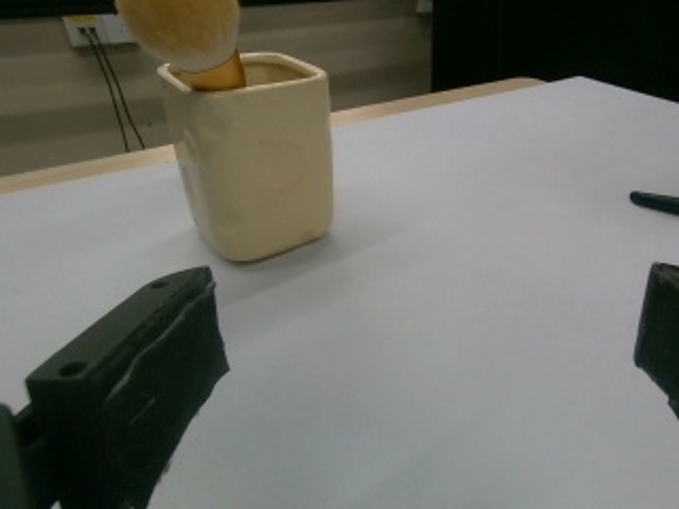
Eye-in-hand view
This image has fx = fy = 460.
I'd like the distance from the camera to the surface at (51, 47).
Estimated at 1212 millimeters.
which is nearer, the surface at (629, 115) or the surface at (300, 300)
The surface at (300, 300) is closer.
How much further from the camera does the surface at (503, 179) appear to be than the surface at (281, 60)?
By about 88 millimeters.
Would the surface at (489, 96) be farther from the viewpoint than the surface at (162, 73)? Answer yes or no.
Yes.
